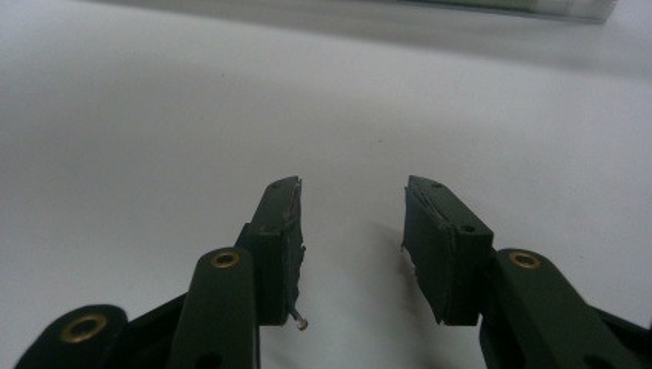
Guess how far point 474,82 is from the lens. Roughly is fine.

~6 in

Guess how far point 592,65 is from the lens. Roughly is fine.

~6 in

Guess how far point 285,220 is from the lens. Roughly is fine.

~3 in

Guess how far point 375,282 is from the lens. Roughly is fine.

~5 in

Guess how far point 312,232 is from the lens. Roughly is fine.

~5 in

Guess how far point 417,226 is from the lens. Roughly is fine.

~3 in

